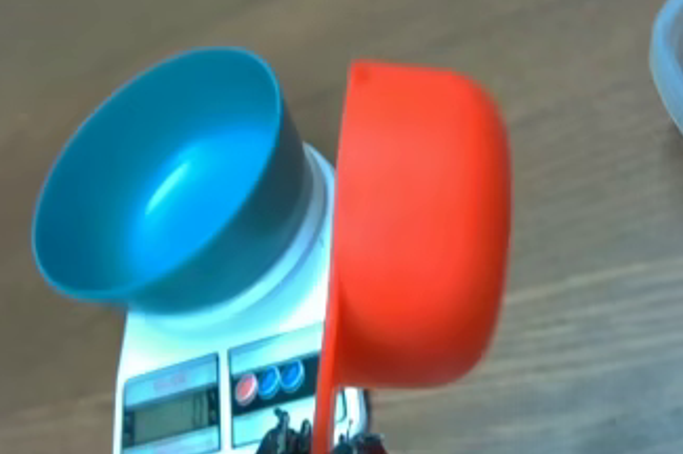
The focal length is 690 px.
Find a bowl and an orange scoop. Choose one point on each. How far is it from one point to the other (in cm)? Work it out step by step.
Bowl: pixel (171, 209), depth ~ 44.6 cm
Orange scoop: pixel (423, 150), depth ~ 9.4 cm
Offset across the image ~ 12.2 cm
Depth offset = 44.6 - 9.4 = 35.2 cm
Straight-line distance = sqrt(offset across the image**2 + depth offset**2) = sqrt(12.2**2 + 35.2**2) = 37.3 cm
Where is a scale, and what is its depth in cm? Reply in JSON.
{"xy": [217, 366], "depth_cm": 38.3}
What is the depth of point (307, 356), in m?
0.362
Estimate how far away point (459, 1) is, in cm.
50.1
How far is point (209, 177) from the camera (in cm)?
44.3
